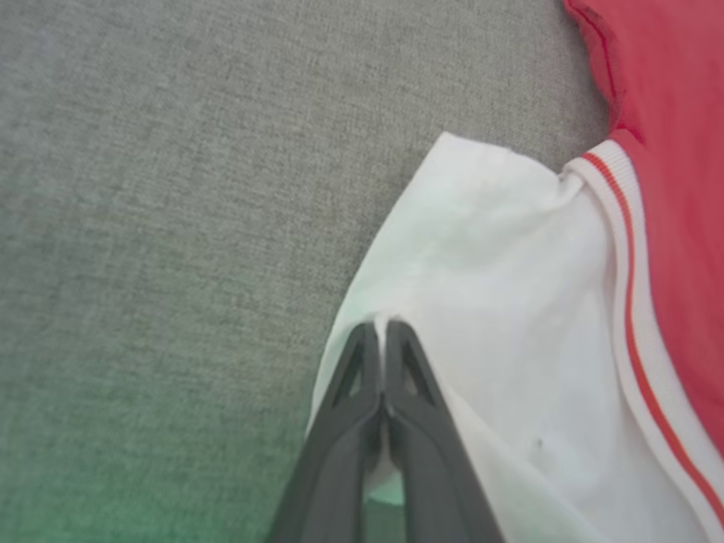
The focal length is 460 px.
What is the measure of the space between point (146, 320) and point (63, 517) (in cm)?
3.6

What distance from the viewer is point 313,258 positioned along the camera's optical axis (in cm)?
10.4

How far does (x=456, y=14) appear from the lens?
146mm

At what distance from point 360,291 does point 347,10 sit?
8.7 cm

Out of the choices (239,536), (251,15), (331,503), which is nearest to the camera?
(331,503)

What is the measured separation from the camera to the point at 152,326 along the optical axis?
0.301 feet

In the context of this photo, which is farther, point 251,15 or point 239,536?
point 251,15

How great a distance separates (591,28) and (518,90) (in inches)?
1.93

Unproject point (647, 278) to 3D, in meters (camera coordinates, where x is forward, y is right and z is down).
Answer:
(0.127, 0.082, 0.002)

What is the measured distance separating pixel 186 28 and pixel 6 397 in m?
0.091

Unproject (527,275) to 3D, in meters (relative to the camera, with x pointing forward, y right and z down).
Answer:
(0.114, 0.042, 0.001)

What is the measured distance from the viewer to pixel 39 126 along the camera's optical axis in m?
0.098

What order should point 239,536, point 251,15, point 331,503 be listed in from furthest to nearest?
point 251,15, point 239,536, point 331,503

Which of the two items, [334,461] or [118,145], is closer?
[334,461]

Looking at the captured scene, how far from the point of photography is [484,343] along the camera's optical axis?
105mm

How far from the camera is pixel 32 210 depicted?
9.2 centimetres

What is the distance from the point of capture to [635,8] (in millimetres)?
170

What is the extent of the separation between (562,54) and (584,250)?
0.078 m

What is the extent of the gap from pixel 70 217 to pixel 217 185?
2.9cm

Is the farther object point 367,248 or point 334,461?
point 367,248

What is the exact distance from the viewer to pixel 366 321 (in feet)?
0.322

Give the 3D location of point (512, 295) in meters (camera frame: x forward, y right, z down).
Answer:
(0.112, 0.037, 0.006)

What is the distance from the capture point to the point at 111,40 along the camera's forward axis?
109 millimetres
